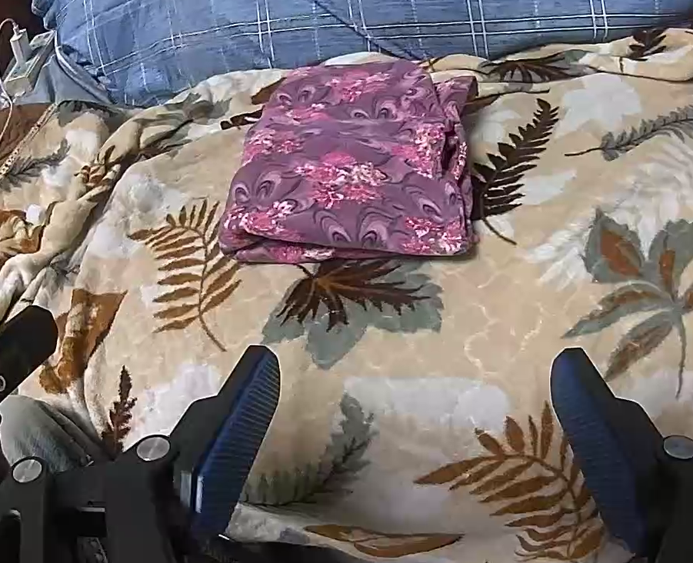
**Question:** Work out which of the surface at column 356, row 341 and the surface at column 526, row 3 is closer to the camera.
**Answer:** the surface at column 356, row 341

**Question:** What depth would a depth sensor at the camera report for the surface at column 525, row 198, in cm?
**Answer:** 37.0 cm

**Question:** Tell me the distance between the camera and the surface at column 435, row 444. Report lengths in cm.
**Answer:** 28.3 cm

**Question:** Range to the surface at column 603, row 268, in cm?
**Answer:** 30.6 cm

